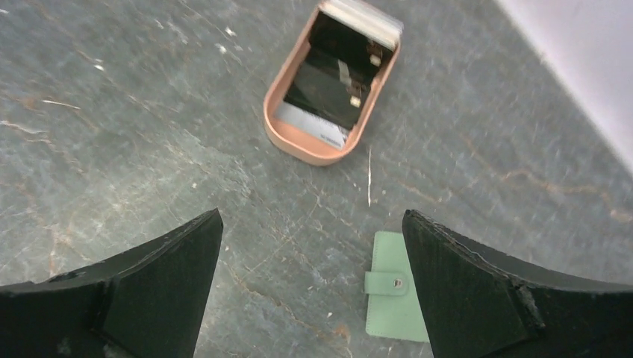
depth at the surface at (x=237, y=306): 0.312 metres
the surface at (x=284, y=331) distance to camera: 0.315 metres
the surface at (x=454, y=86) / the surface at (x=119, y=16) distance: 0.403 metres
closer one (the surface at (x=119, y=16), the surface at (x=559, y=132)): the surface at (x=119, y=16)
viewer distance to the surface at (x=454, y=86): 0.409 metres
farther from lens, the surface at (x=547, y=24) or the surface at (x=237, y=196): the surface at (x=547, y=24)
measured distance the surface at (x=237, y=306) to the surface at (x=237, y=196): 0.109 metres
